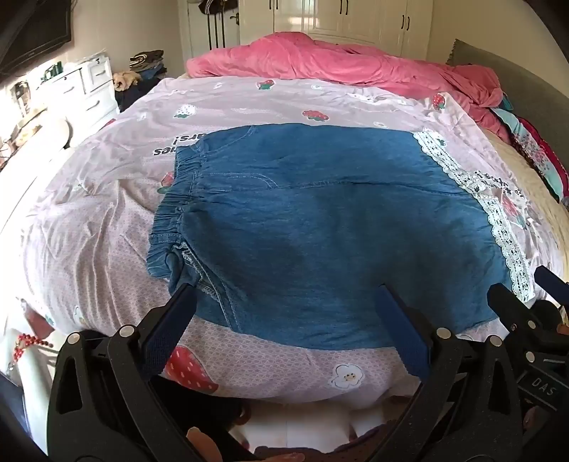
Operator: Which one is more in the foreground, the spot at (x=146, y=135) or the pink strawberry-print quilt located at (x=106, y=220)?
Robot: The closer one is the pink strawberry-print quilt located at (x=106, y=220).
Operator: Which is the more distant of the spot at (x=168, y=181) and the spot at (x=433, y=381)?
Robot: I think the spot at (x=168, y=181).
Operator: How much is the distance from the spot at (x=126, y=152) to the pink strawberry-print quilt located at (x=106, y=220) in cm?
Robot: Estimated: 18 centimetres.
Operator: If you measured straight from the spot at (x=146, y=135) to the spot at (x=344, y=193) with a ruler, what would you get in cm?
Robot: It's about 41 centimetres.
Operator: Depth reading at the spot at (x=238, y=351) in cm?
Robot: Roughly 16 centimetres.
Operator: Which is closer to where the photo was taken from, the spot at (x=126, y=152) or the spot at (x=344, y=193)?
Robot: The spot at (x=344, y=193) is the nearer one.
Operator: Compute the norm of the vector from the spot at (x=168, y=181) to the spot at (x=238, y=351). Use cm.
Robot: approx 24 centimetres
